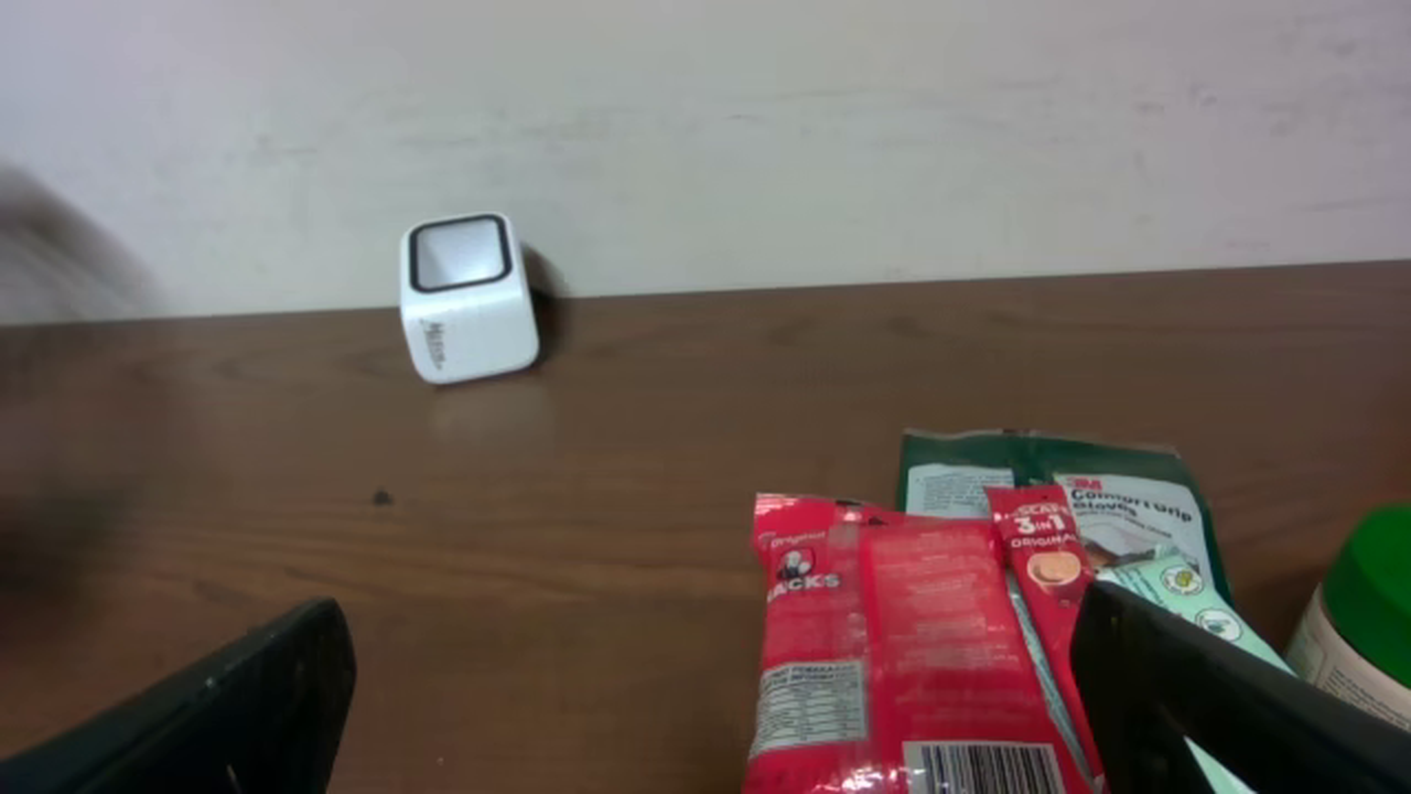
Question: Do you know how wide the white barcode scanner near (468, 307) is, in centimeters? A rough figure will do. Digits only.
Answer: 9

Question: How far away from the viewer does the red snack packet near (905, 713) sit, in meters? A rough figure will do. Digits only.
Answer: 0.22

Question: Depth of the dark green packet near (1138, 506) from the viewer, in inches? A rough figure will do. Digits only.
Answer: 13

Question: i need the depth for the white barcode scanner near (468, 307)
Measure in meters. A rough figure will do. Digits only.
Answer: 0.48

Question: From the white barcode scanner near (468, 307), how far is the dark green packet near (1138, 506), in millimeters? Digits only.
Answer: 405

